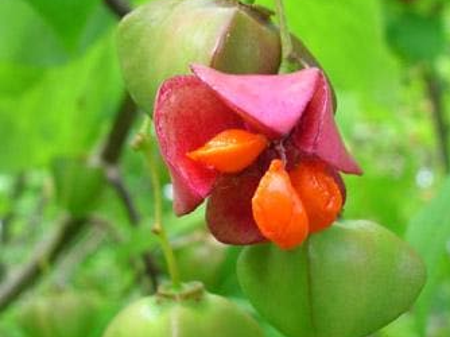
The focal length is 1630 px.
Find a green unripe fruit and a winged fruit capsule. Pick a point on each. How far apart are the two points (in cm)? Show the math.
Green unripe fruit: pixel (333, 283), depth ~ 11.8 cm
Winged fruit capsule: pixel (255, 154), depth ~ 11.3 cm
Gap across the image ~ 1.1 cm
Depth gap = 11.8 - 11.3 = 0.5 cm
Distance = sqrt(gap across the image**2 + depth gap**2) = sqrt(1.1**2 + 0.5**2) = 1.2 cm
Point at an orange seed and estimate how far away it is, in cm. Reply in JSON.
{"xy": [279, 208], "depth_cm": 11.1}
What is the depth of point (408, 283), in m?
0.12
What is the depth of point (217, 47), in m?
0.12
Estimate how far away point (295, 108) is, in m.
0.11
